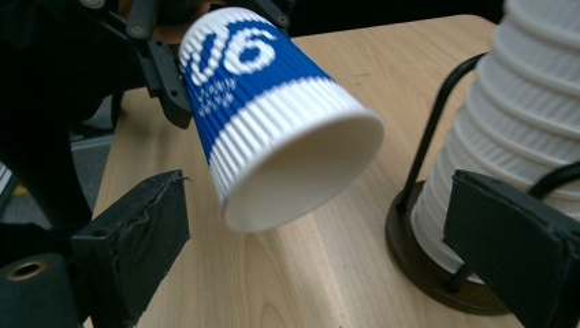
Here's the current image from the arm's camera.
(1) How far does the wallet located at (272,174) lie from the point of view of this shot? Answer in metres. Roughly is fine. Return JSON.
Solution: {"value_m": null}
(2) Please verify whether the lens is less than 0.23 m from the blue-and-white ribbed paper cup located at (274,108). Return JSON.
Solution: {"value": true}
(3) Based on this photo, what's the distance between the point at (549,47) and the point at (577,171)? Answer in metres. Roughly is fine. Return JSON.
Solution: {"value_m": 0.05}
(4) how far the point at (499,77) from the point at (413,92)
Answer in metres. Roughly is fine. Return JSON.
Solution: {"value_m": 0.25}
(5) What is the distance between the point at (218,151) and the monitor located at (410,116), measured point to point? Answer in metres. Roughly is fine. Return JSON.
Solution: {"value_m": null}
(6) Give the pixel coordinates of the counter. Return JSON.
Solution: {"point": [342, 272]}
